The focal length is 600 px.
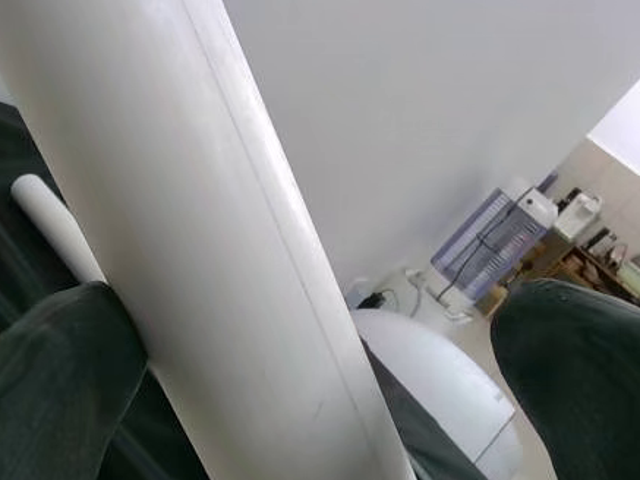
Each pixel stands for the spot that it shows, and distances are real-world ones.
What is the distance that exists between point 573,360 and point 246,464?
0.047 meters

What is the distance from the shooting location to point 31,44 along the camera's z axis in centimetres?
7.1

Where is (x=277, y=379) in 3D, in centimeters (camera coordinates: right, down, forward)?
(-0.6, 2.0, 8.2)

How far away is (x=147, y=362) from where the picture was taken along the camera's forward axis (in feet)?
0.284

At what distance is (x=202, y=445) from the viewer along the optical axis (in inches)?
3.48

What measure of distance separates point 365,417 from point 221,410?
2.2 centimetres

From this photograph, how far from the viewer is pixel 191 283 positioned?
0.260 ft

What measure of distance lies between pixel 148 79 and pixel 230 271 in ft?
0.088

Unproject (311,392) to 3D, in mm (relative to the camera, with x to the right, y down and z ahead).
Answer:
(-1, 22, 84)

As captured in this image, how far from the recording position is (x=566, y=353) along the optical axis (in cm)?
8.0

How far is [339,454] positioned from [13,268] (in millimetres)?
397

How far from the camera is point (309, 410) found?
0.084 meters

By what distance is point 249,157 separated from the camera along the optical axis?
82mm

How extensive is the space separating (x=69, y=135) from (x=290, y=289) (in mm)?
36

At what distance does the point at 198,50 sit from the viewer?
0.255 ft

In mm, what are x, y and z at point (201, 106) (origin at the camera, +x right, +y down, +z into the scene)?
(-15, -17, 77)

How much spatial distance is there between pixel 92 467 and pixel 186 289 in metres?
0.026

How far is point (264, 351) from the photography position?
82 mm
